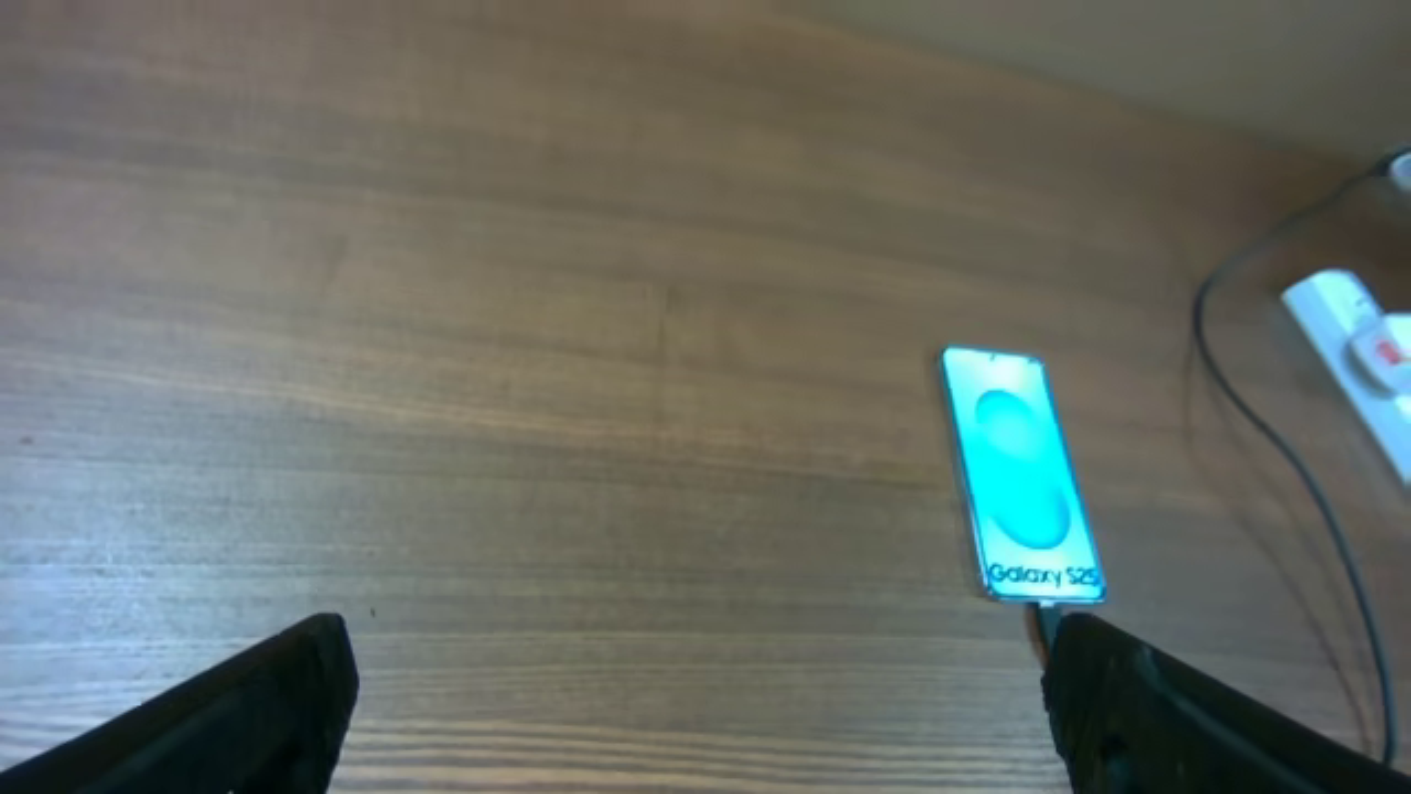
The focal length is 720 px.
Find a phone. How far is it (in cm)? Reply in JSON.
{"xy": [1037, 550], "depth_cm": 36.7}
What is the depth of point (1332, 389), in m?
0.513
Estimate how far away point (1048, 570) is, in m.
0.362
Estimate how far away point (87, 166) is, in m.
0.342
